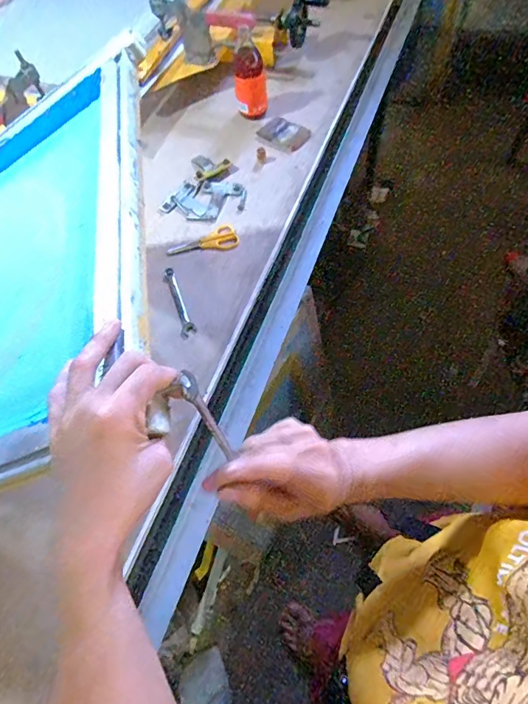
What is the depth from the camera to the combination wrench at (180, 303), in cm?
73.6
